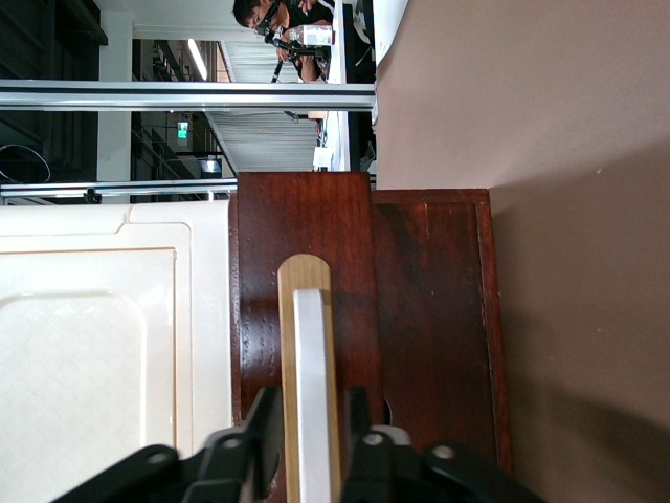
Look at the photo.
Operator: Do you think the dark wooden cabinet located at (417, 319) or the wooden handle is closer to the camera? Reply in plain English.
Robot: The wooden handle is the nearer one.
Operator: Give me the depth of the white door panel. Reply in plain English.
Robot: The white door panel sits about 0.295 meters away.
